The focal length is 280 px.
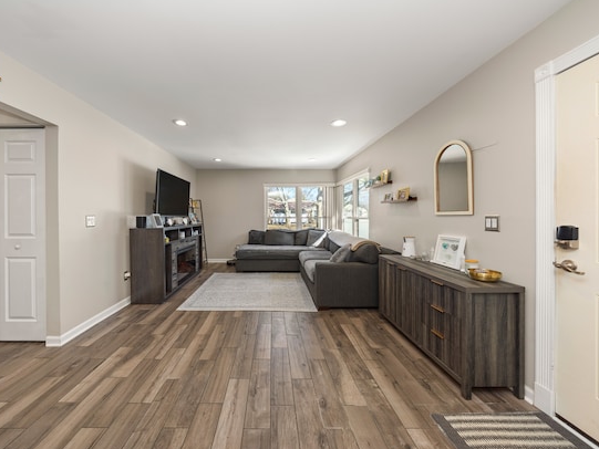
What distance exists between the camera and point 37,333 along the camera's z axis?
8.97ft

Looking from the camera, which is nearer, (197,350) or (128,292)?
(197,350)

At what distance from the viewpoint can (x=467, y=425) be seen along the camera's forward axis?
5.21 ft

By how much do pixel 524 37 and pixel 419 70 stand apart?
0.68 meters

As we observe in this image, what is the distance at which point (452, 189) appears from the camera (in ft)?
8.36

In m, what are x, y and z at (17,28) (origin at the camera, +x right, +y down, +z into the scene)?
(-1.80, -1.26, 1.80)

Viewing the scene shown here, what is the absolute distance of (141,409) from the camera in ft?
5.75

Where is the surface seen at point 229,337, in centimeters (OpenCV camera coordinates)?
(-68, 112, 277)

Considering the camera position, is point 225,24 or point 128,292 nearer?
point 225,24

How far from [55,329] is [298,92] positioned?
3224 mm

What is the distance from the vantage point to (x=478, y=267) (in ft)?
7.35

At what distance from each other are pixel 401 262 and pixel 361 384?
1225 millimetres

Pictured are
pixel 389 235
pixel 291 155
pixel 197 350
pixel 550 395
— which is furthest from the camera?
pixel 291 155

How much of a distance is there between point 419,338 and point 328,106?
2474 millimetres

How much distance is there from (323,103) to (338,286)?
2.21 meters

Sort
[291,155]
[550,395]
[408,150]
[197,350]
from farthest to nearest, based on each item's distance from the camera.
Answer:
[291,155] > [408,150] > [197,350] > [550,395]

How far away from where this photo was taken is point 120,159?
372cm

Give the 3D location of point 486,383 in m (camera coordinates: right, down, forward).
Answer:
(1.26, 1.06, 1.84)

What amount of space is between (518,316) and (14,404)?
3326mm

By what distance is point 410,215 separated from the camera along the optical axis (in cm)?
341

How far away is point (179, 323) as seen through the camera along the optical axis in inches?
125

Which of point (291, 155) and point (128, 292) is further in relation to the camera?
point (291, 155)

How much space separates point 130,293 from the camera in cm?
397
